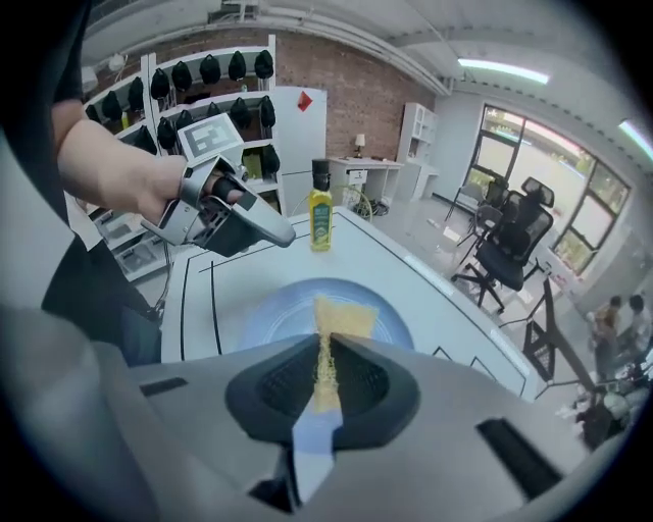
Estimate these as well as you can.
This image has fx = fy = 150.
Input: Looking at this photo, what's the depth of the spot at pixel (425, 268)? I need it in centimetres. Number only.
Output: 35
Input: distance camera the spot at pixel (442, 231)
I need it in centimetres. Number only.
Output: 204
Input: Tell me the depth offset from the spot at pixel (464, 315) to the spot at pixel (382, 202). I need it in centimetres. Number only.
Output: 216
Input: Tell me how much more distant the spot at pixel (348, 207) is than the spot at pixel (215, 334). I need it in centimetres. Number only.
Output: 205
